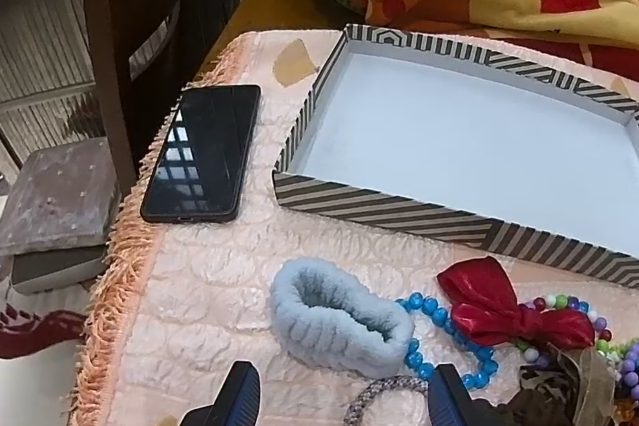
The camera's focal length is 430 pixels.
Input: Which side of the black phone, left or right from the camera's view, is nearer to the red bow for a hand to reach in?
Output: right
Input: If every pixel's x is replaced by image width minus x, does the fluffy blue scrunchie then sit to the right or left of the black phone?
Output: left
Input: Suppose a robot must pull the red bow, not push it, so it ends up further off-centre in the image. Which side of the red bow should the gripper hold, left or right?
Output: right
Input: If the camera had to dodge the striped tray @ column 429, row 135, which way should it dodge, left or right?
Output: left
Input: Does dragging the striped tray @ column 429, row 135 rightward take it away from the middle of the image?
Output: yes
